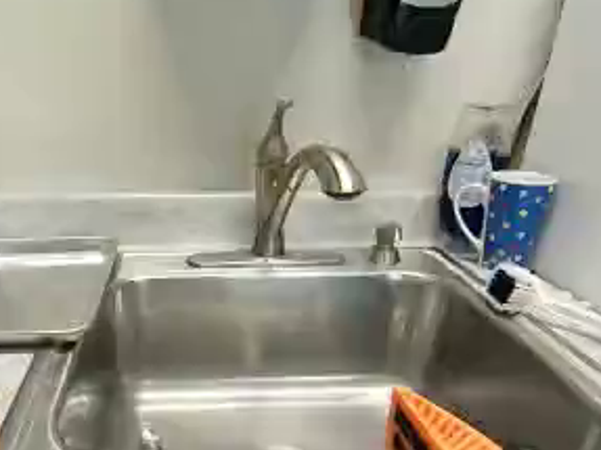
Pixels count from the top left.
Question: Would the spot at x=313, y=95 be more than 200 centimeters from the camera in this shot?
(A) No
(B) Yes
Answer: (A)

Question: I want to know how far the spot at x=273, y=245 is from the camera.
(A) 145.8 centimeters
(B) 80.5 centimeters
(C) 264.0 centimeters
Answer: (B)

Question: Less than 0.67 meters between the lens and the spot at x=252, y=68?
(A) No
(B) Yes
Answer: (A)

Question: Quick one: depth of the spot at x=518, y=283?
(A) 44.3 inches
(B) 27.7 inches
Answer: (B)

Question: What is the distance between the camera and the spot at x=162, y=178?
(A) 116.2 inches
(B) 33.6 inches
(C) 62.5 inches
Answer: (B)

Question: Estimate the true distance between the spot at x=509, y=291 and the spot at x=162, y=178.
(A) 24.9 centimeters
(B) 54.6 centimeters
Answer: (B)

